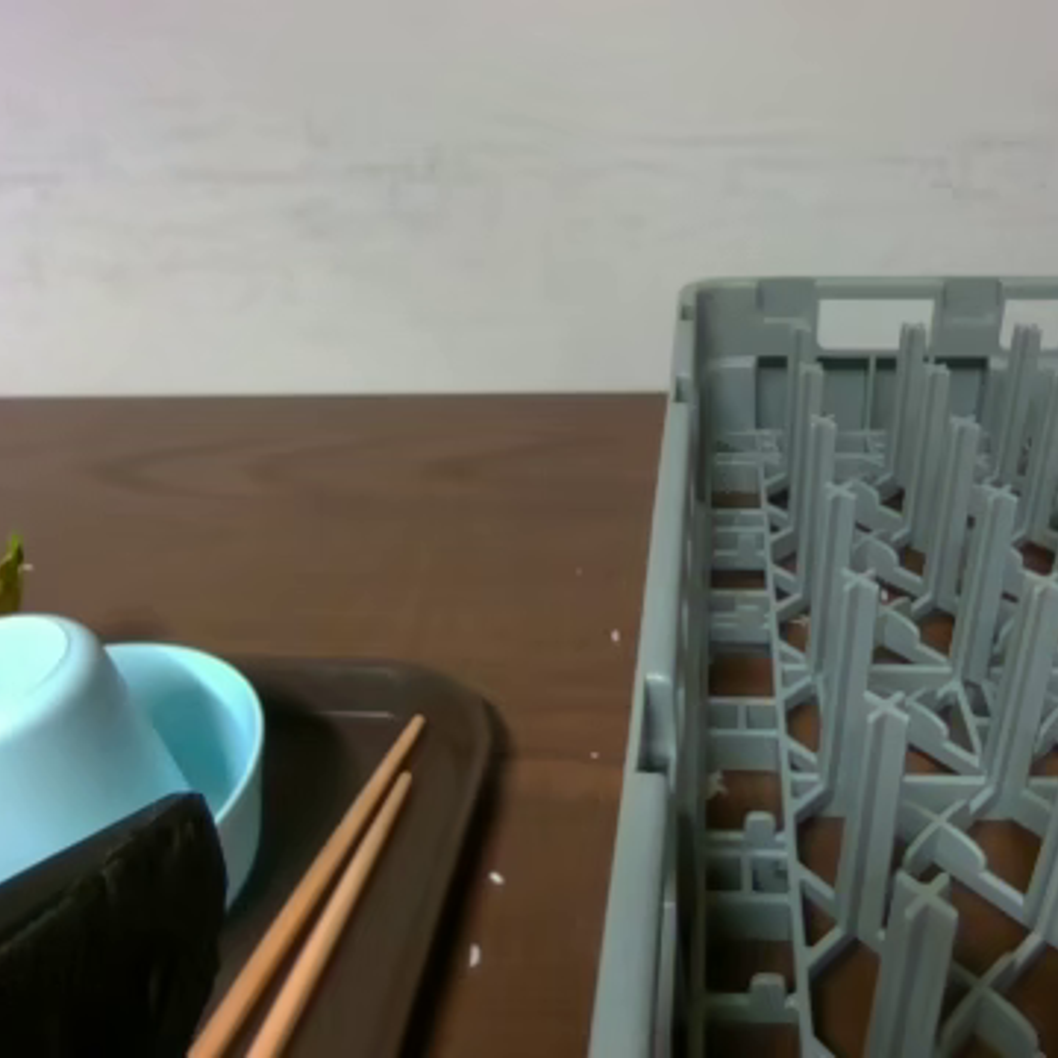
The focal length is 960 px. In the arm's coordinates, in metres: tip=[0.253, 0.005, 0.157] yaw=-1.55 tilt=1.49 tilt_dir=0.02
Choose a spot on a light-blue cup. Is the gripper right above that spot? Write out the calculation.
Light-blue cup: at (27, 733)
Where the gripper would land: below the image
Offset right in the image ≈ -0.159 m
Offset up in the image ≈ 0.110 m
Image right, in the arm's axes = (cos(yaw), sin(yaw)) = (cos(-1.55), sin(-1.55)) = (0.021, -1.000)
Image up, in the arm's axes = (-sin(yaw), cos(yaw)) = (1.000, 0.021)
Move = offset right × image right + offset up × image up = -0.159 × (0.021, -1.000) + 0.110 × (1.000, 0.021) = (0.107, 0.161) m
New position = tip + move = (0.253, 0.005) + (0.107, 0.161) = (0.360, 0.166) m
Length of the move = √(0.107² + 0.161²) = 0.193 m
Lined up (within 0.02 m)? 0.193 ≥ 0.02, so no
